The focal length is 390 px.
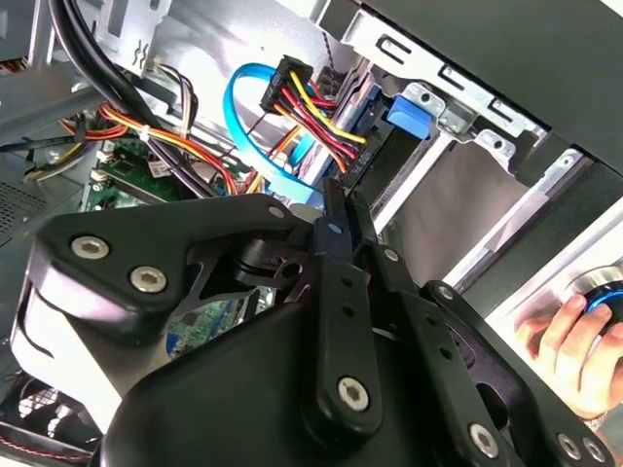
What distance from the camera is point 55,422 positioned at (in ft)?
1.051

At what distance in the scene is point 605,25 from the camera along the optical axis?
0.117 metres

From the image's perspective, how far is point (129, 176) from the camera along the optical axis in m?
0.302

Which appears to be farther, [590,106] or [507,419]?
[590,106]

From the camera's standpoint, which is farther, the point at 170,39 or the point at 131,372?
the point at 170,39

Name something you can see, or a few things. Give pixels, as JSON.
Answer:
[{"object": "light-blue flat cable", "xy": [231, 109]}]

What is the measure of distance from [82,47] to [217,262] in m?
0.145

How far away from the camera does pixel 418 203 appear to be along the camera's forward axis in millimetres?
308

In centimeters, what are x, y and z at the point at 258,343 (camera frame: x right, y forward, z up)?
(-1.0, 7.6, -2.2)

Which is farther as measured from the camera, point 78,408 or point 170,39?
point 78,408

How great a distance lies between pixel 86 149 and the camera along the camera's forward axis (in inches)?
12.43

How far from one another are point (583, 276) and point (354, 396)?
399 mm

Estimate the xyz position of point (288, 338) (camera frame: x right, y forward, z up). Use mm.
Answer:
(-5, 81, -22)

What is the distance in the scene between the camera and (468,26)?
12.0 centimetres

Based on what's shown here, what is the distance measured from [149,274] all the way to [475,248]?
0.464 feet

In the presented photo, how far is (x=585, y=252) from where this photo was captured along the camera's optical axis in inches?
14.13

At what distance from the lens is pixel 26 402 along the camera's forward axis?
0.322 meters

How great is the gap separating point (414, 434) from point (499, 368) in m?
0.039
